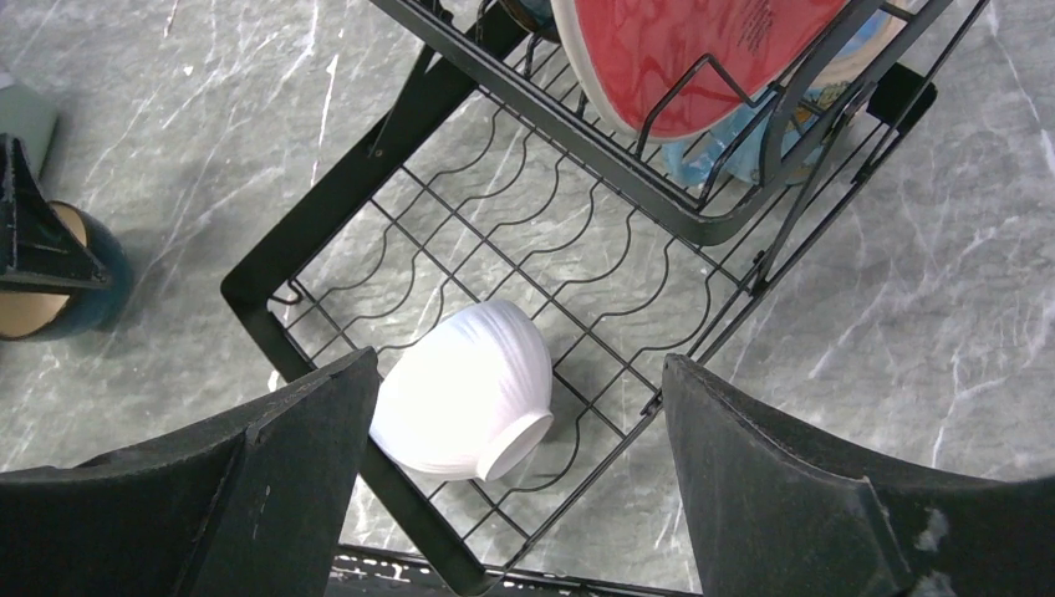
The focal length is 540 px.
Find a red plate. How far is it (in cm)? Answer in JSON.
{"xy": [635, 40], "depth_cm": 11.5}
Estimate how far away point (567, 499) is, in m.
0.345
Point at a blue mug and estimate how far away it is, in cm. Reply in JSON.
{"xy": [41, 316], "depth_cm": 44.4}
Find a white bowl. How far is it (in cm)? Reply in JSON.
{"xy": [463, 417], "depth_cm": 28.5}
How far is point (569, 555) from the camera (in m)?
0.358
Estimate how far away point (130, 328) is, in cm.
49.4
